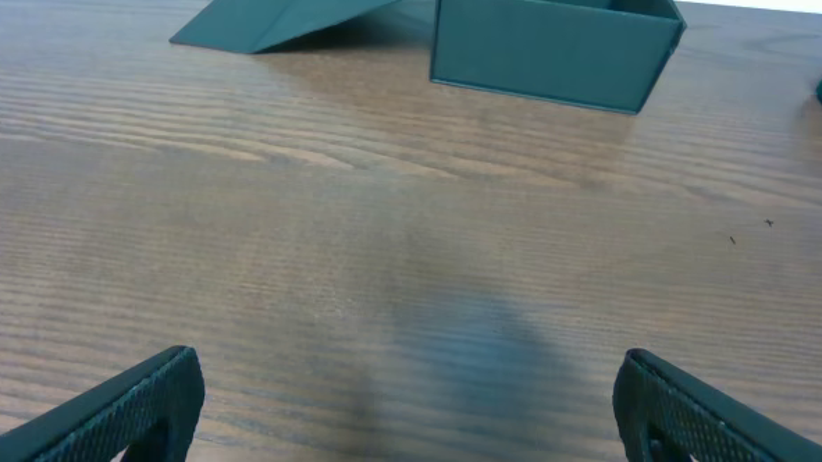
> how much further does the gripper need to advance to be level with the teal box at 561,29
29.8 cm
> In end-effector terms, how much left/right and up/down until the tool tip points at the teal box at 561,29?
11.9 cm to the right, 4.6 cm up
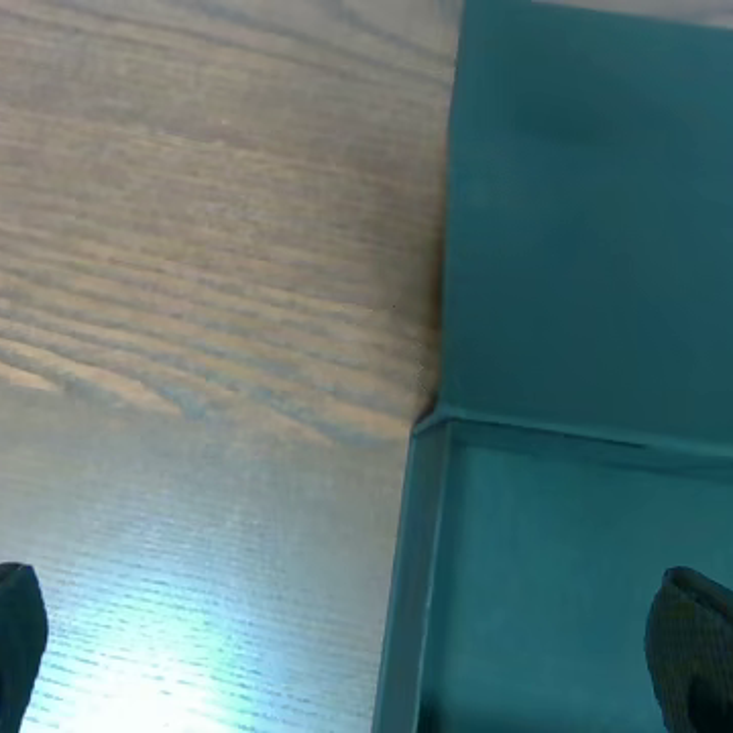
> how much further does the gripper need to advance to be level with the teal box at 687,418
14.6 cm
